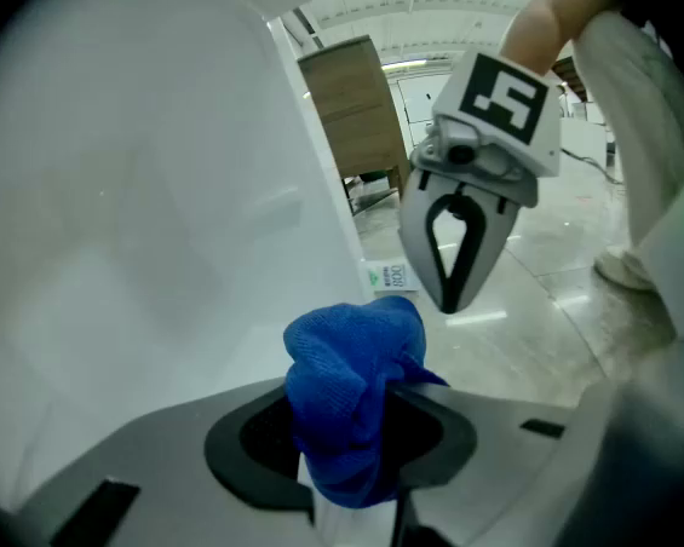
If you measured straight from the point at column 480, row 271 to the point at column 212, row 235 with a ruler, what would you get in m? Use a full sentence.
The 3D distance between the point at column 480, row 271 and the point at column 212, row 235 comes to 0.250 m.

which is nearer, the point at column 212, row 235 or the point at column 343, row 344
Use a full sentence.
From the camera's viewpoint, the closer of the point at column 212, row 235 and the point at column 343, row 344 is the point at column 343, row 344.

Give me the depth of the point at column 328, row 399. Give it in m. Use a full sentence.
The camera sees the point at column 328, row 399 at a depth of 0.068 m.

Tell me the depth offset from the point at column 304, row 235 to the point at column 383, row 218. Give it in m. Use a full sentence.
The point at column 383, row 218 sits deeper in the scene than the point at column 304, row 235, by 0.573 m.

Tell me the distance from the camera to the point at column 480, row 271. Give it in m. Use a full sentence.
The point at column 480, row 271 is at a depth of 0.124 m.

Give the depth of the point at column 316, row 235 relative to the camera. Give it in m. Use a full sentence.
Measured from the camera, the point at column 316, row 235 is 0.161 m away.

